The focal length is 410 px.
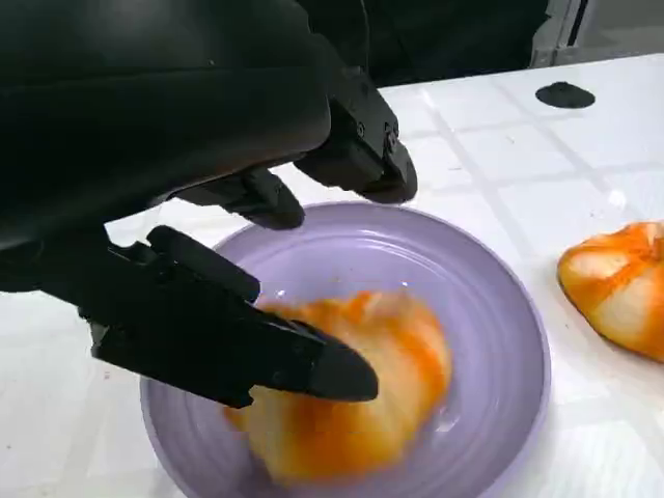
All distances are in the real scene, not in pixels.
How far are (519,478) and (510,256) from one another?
0.451ft

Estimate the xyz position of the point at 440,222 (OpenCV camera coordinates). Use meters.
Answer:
(0.063, -0.017, 0.252)

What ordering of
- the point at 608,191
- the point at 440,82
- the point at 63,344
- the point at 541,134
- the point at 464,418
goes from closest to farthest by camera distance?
1. the point at 464,418
2. the point at 63,344
3. the point at 608,191
4. the point at 541,134
5. the point at 440,82

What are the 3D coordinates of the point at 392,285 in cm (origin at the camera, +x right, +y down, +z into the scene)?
(3.3, 2.1, 24.7)

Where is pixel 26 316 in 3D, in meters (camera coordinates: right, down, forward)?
(-0.196, 0.042, 0.255)

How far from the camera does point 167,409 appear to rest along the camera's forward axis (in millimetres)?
186

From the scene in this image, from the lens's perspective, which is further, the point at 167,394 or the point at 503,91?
the point at 503,91

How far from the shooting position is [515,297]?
0.215 metres

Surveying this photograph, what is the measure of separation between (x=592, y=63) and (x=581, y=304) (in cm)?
39.9

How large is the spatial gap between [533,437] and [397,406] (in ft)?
0.182

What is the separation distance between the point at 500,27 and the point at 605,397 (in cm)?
57.8

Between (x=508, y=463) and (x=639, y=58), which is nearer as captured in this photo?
(x=508, y=463)

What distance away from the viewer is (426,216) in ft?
0.841

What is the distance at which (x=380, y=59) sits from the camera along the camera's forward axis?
60.7cm

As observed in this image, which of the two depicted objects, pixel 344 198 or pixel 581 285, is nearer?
pixel 581 285

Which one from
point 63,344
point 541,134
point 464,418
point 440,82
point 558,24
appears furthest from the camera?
point 558,24

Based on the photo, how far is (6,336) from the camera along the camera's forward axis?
245 millimetres

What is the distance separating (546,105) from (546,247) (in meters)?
0.219

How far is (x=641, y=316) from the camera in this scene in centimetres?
19.7

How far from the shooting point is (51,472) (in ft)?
0.611

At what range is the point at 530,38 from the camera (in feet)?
2.009

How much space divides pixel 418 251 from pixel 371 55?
0.451 meters

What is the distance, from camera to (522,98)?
0.429 m
